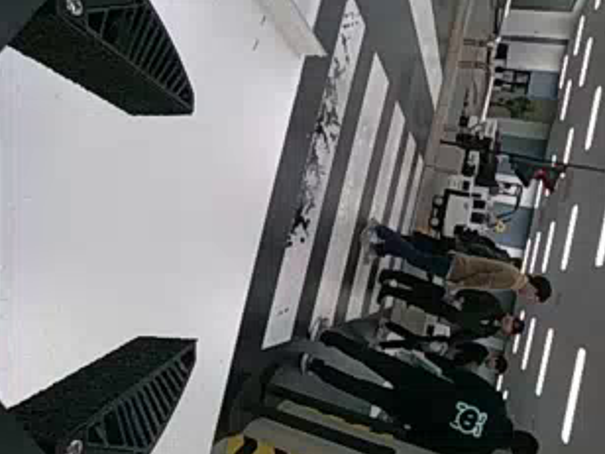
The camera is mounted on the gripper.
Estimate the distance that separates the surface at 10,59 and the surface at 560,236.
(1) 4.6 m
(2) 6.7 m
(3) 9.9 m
(3) 9.9 m

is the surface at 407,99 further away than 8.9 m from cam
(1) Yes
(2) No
(2) No

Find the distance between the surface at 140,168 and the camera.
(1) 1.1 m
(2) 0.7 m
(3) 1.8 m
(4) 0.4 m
(4) 0.4 m

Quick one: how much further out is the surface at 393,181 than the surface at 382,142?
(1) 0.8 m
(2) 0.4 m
(1) 0.8 m

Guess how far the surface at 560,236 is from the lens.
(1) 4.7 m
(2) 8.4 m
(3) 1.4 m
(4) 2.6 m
(2) 8.4 m

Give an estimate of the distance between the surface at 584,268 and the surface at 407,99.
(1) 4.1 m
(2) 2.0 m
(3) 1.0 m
(1) 4.1 m

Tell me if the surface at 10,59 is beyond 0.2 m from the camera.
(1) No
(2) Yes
(2) Yes

